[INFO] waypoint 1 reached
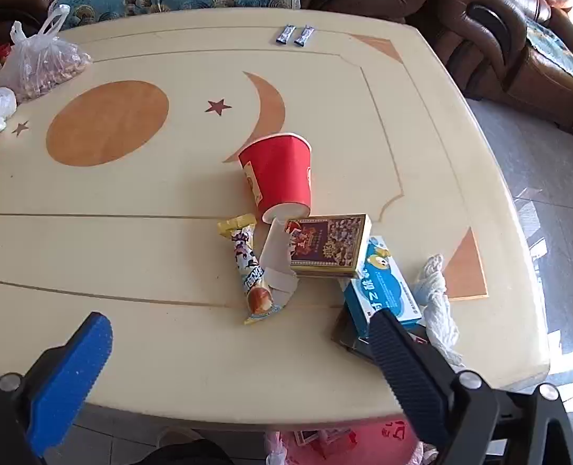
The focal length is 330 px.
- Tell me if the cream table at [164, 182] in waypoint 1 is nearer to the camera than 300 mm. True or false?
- false
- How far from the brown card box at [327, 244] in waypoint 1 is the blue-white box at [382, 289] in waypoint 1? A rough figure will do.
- 66 mm
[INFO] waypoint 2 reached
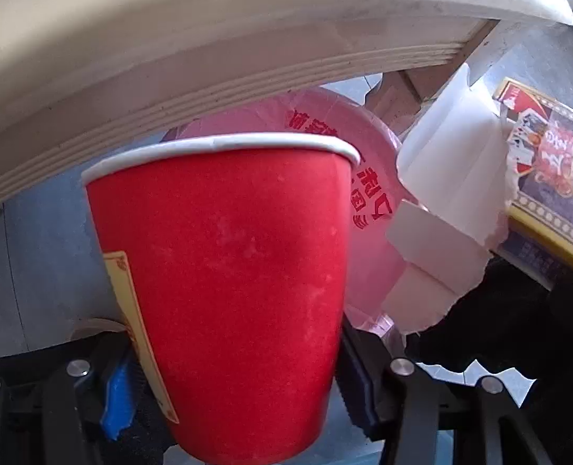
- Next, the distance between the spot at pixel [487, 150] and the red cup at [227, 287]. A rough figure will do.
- 92 mm
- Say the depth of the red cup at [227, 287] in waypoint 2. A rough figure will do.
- 67 mm
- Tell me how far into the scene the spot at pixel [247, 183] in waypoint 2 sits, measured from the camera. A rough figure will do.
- 66 mm
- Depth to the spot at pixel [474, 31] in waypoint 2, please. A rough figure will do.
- 175 mm
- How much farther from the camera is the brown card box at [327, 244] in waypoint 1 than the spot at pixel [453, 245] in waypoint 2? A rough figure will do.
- 206 mm
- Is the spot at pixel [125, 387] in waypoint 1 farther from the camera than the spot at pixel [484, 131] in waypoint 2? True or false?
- true
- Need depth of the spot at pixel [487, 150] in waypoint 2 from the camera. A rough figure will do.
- 91 mm
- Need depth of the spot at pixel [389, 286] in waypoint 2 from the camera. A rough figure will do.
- 287 mm
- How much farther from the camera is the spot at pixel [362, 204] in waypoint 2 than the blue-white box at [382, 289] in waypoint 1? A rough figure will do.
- 85 mm
